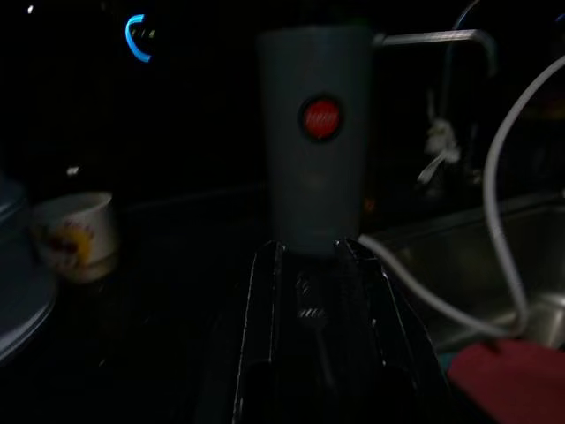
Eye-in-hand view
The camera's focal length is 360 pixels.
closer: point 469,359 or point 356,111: point 356,111
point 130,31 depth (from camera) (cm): 41.7
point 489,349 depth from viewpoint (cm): 47.6
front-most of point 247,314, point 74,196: point 247,314
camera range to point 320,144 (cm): 36.5
